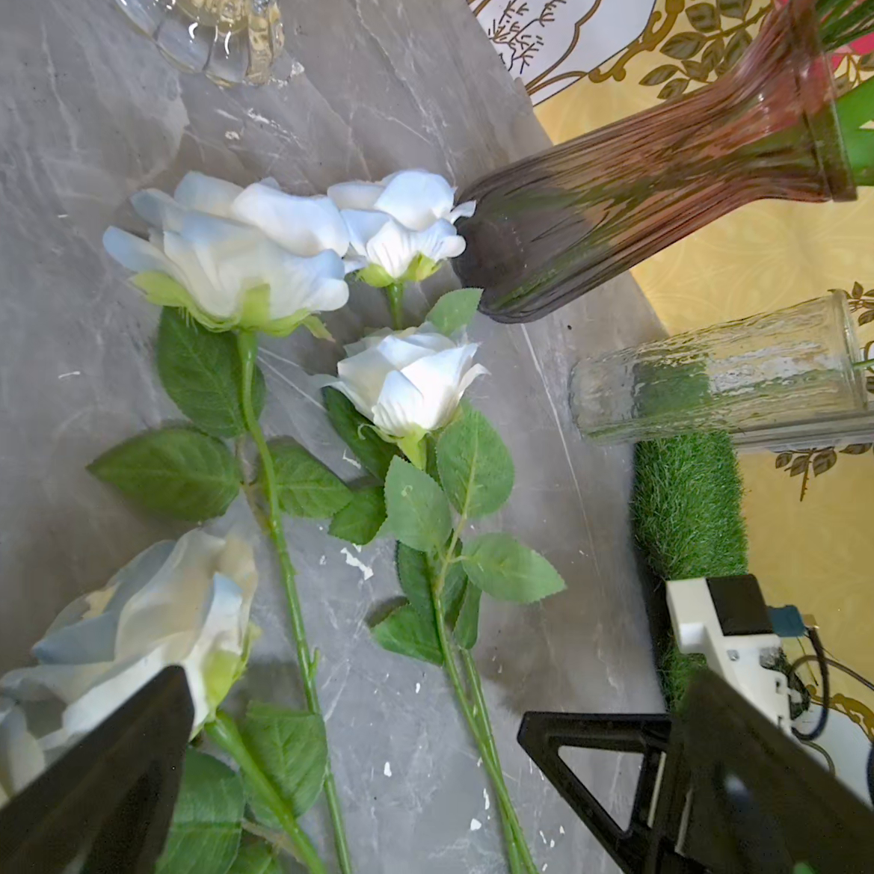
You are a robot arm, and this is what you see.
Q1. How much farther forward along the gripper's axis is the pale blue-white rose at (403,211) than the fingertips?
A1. 18.8 centimetres.

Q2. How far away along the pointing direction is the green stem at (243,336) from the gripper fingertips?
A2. Around 14.1 centimetres to go.

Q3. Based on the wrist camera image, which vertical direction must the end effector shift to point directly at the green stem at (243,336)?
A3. Shift up.

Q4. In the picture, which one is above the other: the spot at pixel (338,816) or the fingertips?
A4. In the picture, the fingertips are above the spot at pixel (338,816).

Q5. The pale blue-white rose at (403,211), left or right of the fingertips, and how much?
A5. Should be 1.2 centimetres to the left.

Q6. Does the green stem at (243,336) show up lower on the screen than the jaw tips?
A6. No.

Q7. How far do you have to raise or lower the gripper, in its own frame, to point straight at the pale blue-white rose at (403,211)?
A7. Around 6.0 centimetres up, I think.

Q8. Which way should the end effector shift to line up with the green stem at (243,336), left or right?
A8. Confirmed: left.

